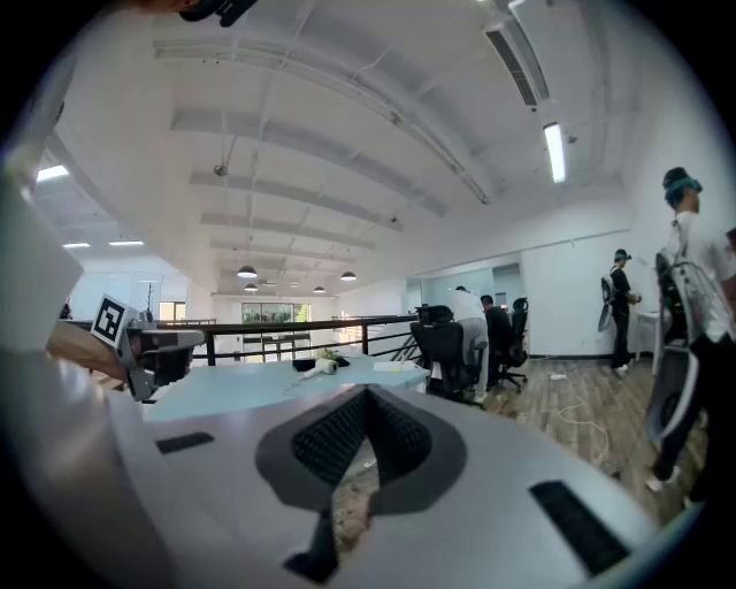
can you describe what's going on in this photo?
it's a wide fisheye view of a bright, white-walled office with a gripper in the foreground. there's a light-coloured table just ahead, and some people are further back, a couple of them by black office chairs. on the right, people wearing headgear and backpack-like gear are standing around.

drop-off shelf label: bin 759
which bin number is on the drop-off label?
bin 759

Compared to the point at <326, 366>, how much farther from the lens is the surface at <484, 173>, in metres? Roughly is fine. Leave out the unit.
1.7

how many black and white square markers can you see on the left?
there's one black and white square marker.

For this image, determine the depth of the surface at <468, 398>. Report lengths in metres. Roughly is fine. Leave out the unit.
1.6

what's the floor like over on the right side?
it's a wood-look plank floor in brownish grey tones.

Compute the norm of the vector from the surface at <484, 173> to the point at <326, 366>. Report lengths in metres. Roughly is fine. Leave out the unit.
3.9

